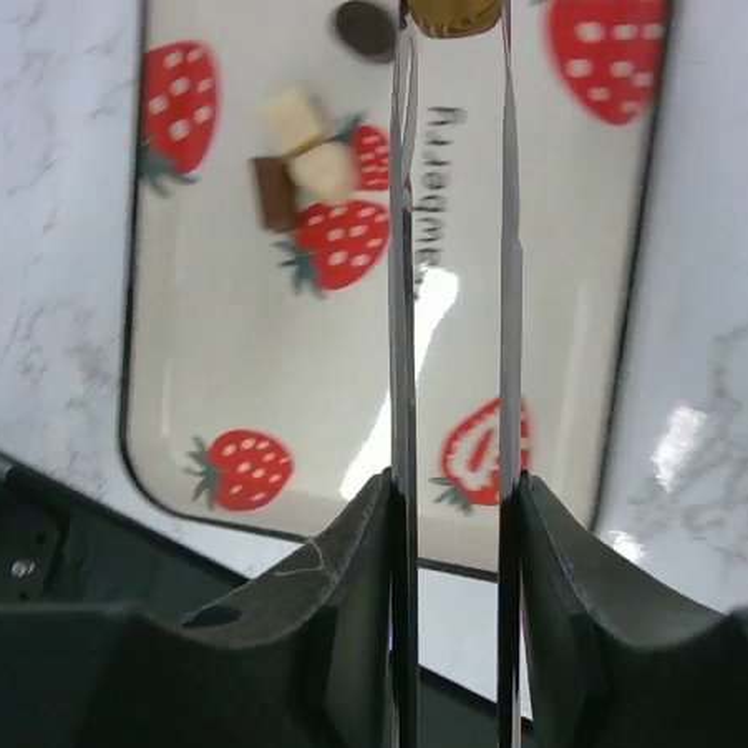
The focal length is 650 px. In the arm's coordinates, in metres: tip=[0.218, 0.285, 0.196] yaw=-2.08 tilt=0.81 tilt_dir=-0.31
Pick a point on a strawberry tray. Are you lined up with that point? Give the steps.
Strawberry tray: at (256, 407)
Where the gripper would land if lowered vertically: (534, 414)
Offset right in the picture ≈ -0.152 m
Offset up in the picture ≈ 0.002 m
Picture right, in the arm's axes = (cos(yaw), sin(yaw)) = (cos(-2.08), sin(-2.08)) = (-0.487, -0.873)
Picture up, in the arm's axes = (-sin(yaw), cos(yaw)) = (0.873, -0.487)
Move = offset right · picture right + offset up · picture up = -0.152 · (-0.487, -0.873) + 0.002 · (0.873, -0.487) = (0.076, 0.132) m
Target = tip + move = (0.218, 0.285) + (0.076, 0.132) = (0.294, 0.417) m
Distance to move = √(0.076² + 0.132²) = 0.152 m
Lined up (within 0.02 m)? 0.152 ≥ 0.02, so no
